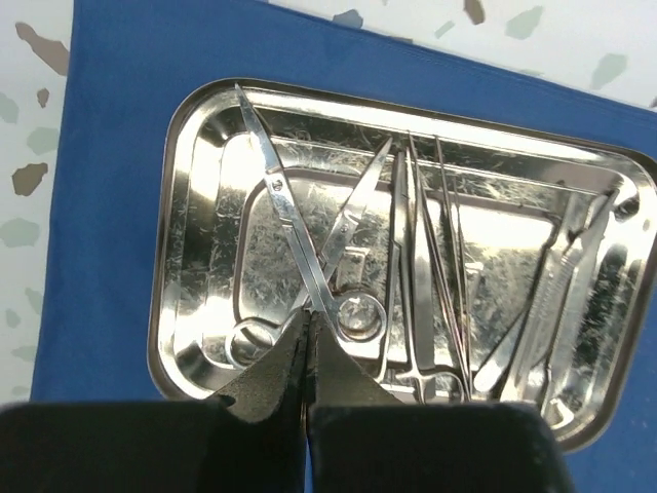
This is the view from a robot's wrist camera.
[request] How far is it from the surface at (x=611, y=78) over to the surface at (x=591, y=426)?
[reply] 0.187 metres
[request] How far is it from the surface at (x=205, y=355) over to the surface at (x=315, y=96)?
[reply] 0.141 metres
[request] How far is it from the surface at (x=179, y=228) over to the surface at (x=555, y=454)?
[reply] 0.188 metres
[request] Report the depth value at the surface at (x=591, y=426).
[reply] 0.223 metres
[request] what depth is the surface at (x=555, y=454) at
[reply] 0.032 metres
